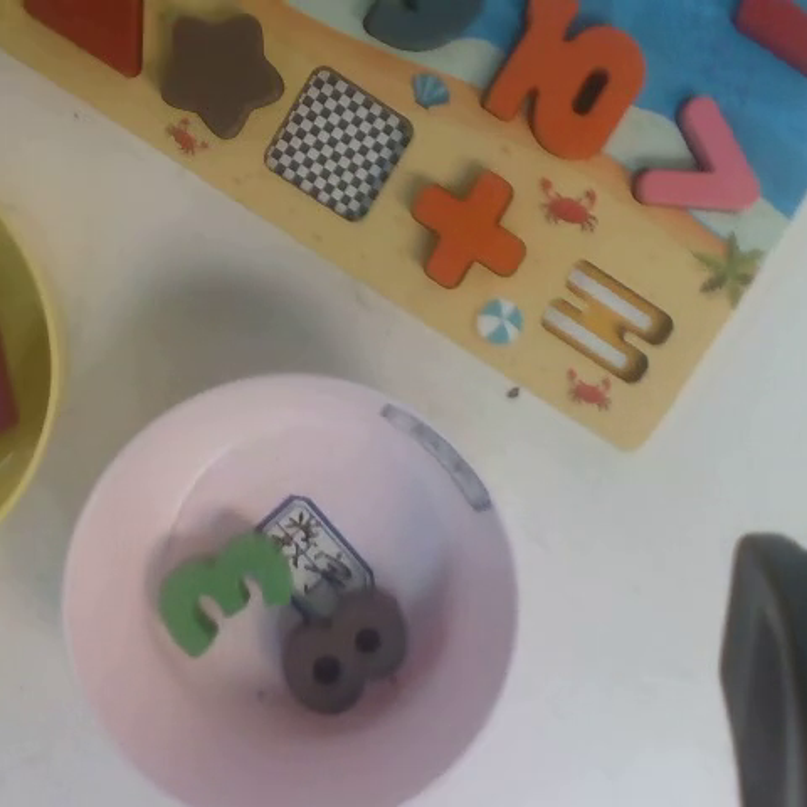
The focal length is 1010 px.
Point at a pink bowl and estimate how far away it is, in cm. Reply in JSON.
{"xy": [441, 506], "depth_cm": 31.3}
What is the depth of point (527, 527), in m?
0.32
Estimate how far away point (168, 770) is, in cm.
28.2
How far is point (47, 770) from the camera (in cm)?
32.4
